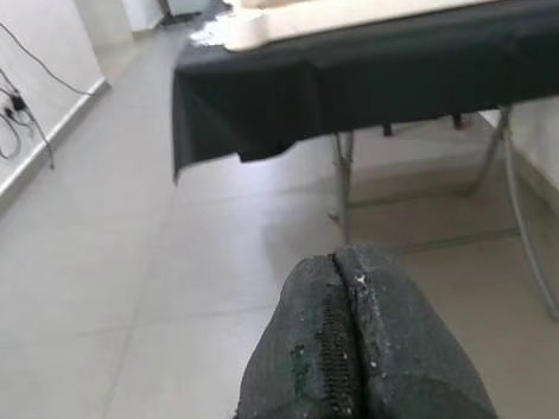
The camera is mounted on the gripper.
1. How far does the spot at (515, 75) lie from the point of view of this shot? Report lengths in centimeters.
about 50.5 centimeters
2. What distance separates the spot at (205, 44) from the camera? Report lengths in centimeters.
about 55.7 centimeters
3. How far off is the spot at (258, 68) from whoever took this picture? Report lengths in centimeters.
about 50.5 centimeters
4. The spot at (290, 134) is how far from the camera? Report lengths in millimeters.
about 534 millimeters
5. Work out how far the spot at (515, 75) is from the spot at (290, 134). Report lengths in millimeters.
about 250 millimeters
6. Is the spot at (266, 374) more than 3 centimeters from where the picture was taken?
yes
